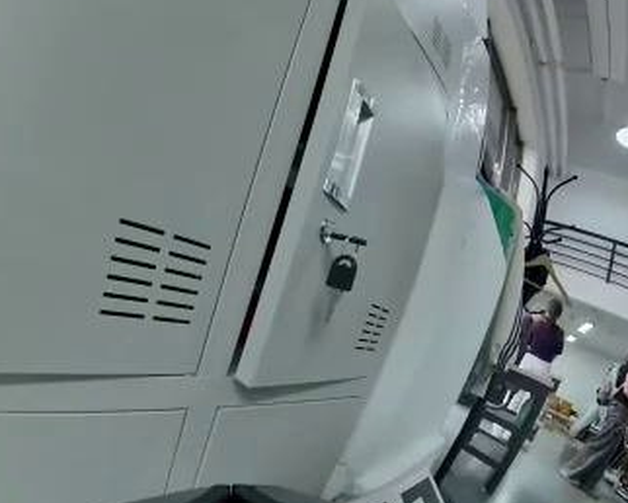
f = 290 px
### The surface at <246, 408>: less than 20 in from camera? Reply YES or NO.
YES

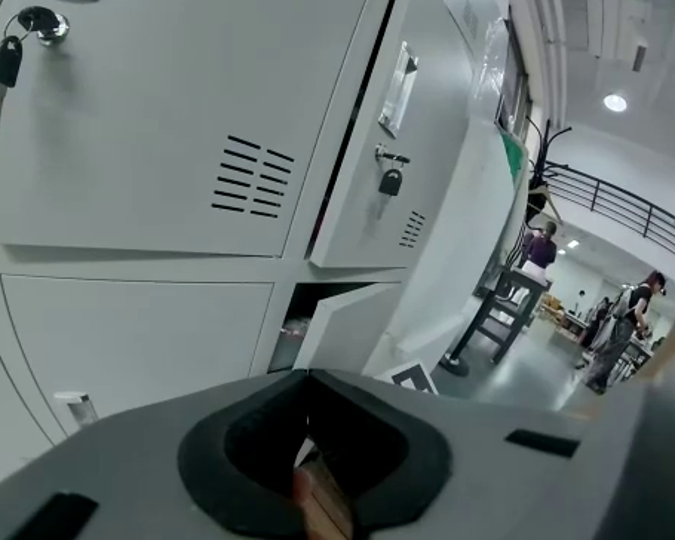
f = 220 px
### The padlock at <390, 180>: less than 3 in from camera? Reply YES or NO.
NO

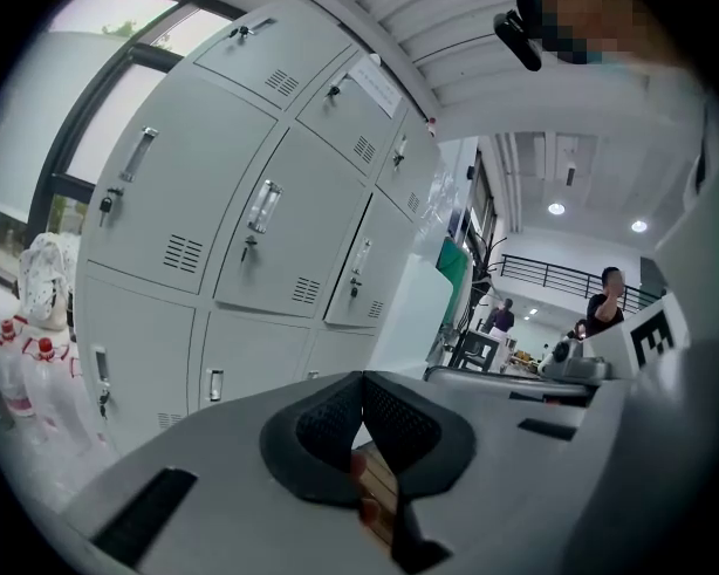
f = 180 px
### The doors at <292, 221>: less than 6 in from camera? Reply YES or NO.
NO

